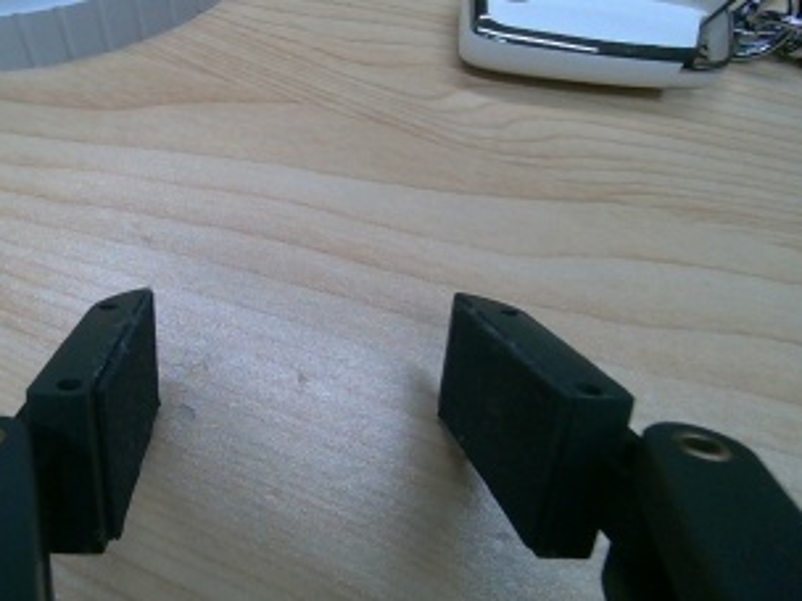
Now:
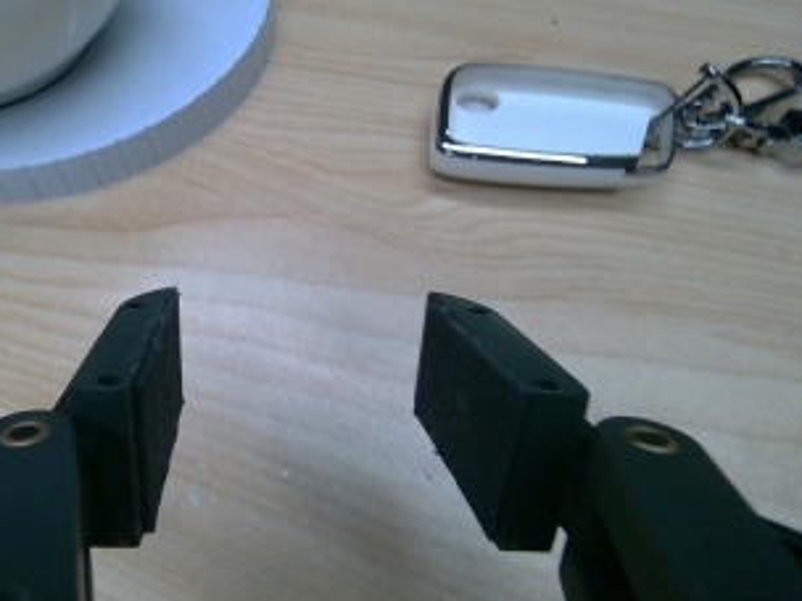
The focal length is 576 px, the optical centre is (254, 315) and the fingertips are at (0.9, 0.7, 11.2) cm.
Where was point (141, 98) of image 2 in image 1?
out of view
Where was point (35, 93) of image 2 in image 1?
out of view
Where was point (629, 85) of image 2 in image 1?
out of view
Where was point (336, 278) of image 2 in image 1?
[353, 168]
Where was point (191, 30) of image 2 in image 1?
out of view
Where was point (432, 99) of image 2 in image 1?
out of view
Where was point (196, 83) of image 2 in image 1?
out of view
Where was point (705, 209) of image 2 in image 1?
[759, 119]
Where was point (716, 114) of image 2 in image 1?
[770, 17]
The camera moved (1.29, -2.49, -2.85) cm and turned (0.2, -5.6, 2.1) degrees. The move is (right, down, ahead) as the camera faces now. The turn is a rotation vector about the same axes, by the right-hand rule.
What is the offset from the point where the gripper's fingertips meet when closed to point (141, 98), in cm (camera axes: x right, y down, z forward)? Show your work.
Match in image 1: out of view, so can't triangulate
Depth ≈ 18.8 cm
Right of the camera = (x − centre x) × depth ÷ focal length = (141 − 254) × 18.8 ÷ 576 = -3.7 cm
Down from the camera = (y − centre y) × depth ÷ focal length = (98 − 315) × 18.8 ÷ 576 = -7.1 cm
Offset = (right, down, depth) − fingertips = (-3.7, -7.1, 18.8) − (0.9, 0.7, 11.2) = (-4.6, -7.8, 7.6) cm
Between the fingers? no
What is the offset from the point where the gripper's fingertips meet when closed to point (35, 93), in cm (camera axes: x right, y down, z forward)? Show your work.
Match in image 1: out of view, so can't triangulate
Depth ≈ 19.5 cm
Right of the camera = (x − centre x) × depth ÷ focal length = (35 − 254) × 19.5 ÷ 576 = -7.4 cm
Down from the camera = (y − centre y) × depth ÷ focal length = (93 − 315) × 19.5 ÷ 576 = -7.5 cm
Offset = (right, down, depth) − fingertips = (-7.4, -7.5, 19.5) − (0.9, 0.7, 11.2) = (-8.3, -8.2, 8.3) cm
Between the fingers? no
